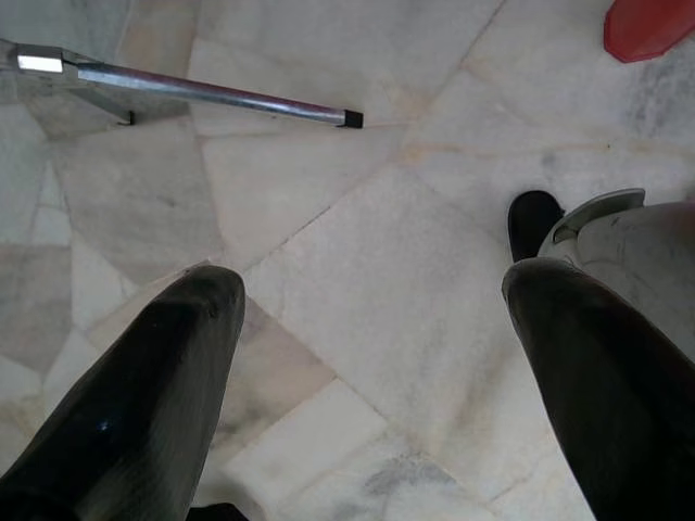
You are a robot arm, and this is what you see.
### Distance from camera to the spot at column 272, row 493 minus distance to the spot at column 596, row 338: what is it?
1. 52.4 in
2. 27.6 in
2

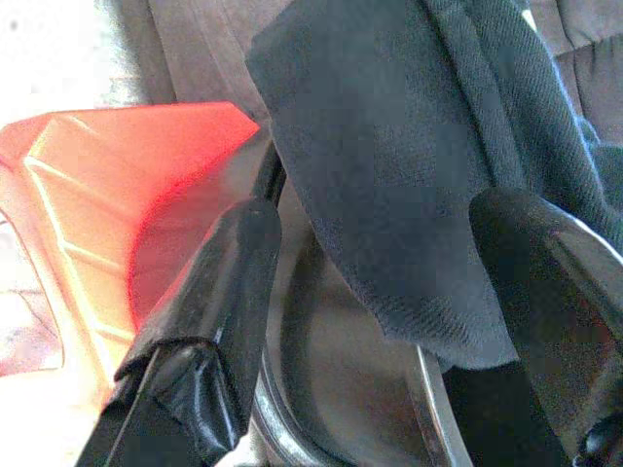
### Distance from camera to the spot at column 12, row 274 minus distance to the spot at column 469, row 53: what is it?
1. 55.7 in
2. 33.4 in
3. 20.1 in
3

